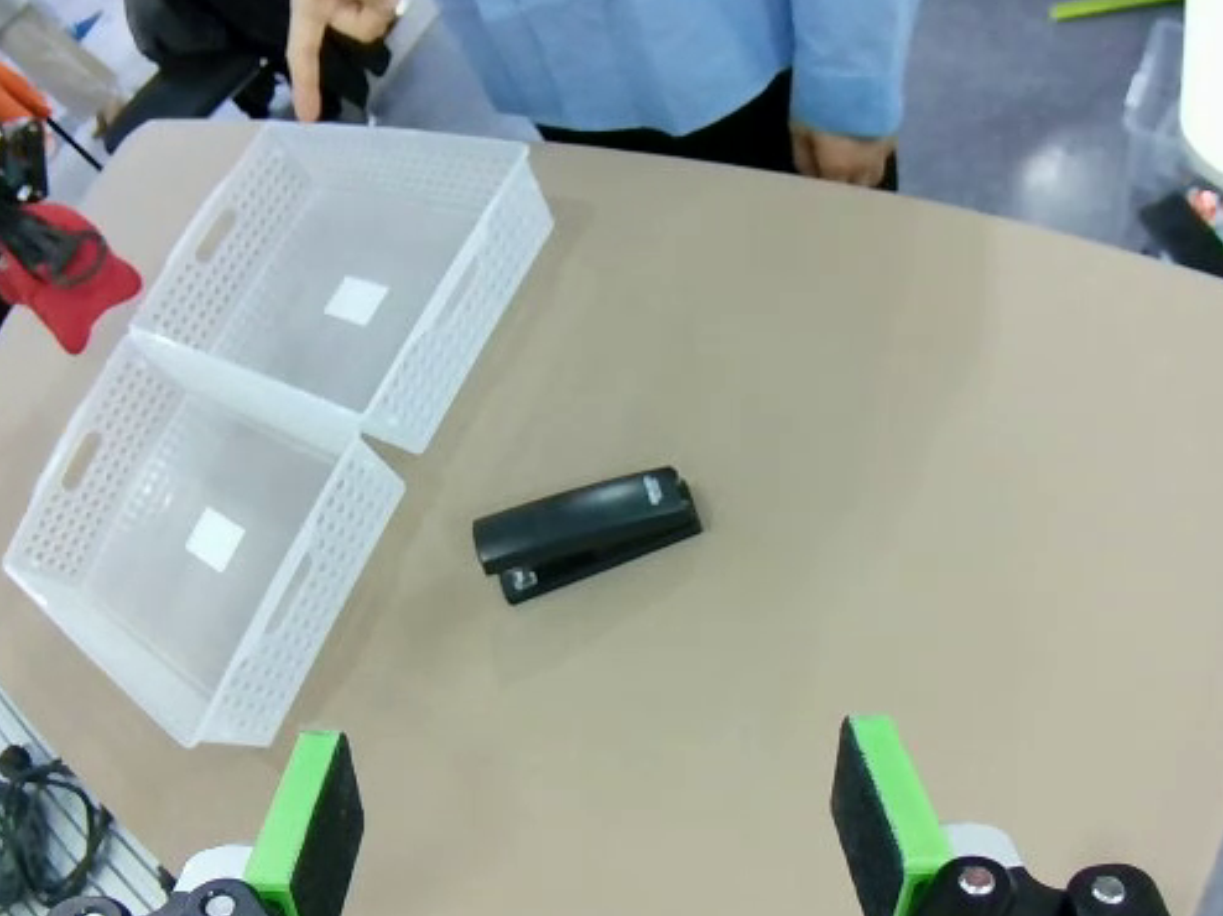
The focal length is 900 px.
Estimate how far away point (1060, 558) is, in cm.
40.8
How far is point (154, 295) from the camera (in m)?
0.653
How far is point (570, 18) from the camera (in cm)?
59.3
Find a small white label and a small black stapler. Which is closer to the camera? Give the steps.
Small white label: at (216, 535), depth ≈ 61.9 cm
Small black stapler: at (545, 545), depth ≈ 46.4 cm
Compare the depths: 46.4 < 61.9
Closer to the camera: small black stapler
